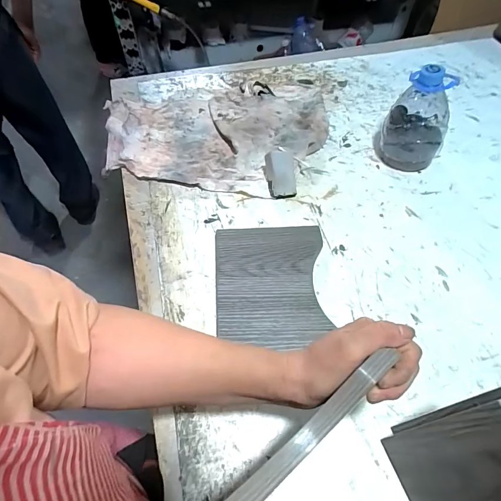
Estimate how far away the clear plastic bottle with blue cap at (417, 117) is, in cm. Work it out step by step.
Edge pixels: (445, 68), (387, 166)
Real size ≈ 17.2 cm
Size in the image = √((445 - 387)² + (166 - 68)²) = 114 px
Focal length ≈ 340 px
Depth = focal length · real size / size in the image = 340 · 17.2 / 114 = 51.3 cm
